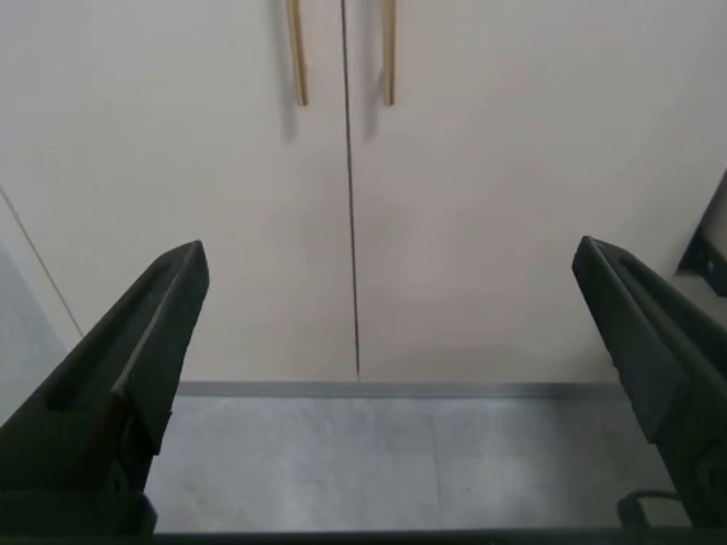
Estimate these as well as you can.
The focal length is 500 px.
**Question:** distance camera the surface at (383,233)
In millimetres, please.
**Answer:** 608 millimetres

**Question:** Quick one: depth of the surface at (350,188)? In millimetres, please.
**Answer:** 566 millimetres

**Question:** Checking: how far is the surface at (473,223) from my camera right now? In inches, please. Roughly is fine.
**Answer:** 23 inches

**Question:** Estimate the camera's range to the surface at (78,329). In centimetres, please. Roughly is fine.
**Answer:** 71 centimetres

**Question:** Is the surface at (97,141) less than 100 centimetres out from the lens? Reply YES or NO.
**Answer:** YES

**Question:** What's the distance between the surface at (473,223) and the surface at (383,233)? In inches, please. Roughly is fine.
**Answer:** 4 inches

